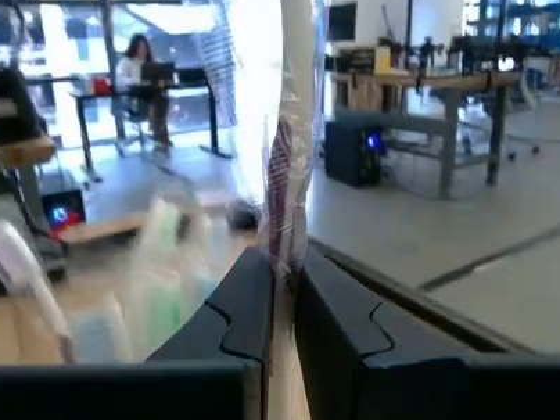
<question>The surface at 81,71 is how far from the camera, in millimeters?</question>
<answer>Estimated at 3966 millimeters.</answer>
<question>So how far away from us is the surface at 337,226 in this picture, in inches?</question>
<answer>Estimated at 106.9 inches.</answer>
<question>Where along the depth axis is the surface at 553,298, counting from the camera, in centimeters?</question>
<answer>Depth: 201.5 centimeters.</answer>
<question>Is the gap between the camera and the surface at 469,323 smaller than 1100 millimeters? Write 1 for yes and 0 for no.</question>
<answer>1</answer>
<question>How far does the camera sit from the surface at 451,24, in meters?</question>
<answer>4.013 meters.</answer>
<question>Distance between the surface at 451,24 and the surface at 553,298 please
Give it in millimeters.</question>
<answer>approx 2854 millimeters</answer>
